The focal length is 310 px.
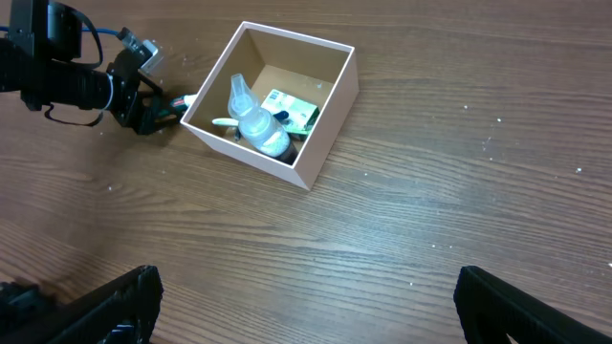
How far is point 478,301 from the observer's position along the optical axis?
81mm

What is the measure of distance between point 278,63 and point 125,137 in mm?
320

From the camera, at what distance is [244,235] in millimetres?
465

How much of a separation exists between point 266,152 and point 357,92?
199 mm

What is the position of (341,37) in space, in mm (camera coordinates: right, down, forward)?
(69, -237, 551)

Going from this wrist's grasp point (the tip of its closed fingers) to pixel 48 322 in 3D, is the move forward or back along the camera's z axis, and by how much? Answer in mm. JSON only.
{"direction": "back", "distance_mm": 32}

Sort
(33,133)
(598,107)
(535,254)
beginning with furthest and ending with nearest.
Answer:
(33,133) → (598,107) → (535,254)

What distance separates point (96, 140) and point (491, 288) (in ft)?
2.265

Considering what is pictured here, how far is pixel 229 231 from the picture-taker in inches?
18.61

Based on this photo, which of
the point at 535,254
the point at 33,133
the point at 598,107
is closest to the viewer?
the point at 535,254

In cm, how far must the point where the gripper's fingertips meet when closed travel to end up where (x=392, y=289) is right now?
34.4

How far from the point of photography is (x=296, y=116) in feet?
1.572

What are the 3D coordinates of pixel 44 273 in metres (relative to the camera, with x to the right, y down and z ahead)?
(-0.437, 0.175, 0.519)

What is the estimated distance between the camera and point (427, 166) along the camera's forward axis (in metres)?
0.440

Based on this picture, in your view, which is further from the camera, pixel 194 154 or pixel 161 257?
pixel 194 154

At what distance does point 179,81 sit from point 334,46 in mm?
334

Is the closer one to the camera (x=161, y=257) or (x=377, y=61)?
(x=161, y=257)

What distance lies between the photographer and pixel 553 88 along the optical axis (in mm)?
438

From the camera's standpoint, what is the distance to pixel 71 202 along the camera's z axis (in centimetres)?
55.8

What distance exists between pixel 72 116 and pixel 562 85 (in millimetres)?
867

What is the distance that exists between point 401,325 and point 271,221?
22.1 centimetres

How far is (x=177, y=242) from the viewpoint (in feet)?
1.593

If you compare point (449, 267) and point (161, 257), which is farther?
point (161, 257)

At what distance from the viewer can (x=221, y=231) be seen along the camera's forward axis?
47.5 cm

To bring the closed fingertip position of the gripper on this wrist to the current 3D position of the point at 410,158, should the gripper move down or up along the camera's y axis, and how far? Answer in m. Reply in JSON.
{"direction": "up", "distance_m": 0.053}

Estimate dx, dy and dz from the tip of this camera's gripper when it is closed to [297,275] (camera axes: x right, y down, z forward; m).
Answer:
(-0.007, 0.111, 0.334)

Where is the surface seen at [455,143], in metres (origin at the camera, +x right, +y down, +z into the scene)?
(0.218, -0.038, 0.443)
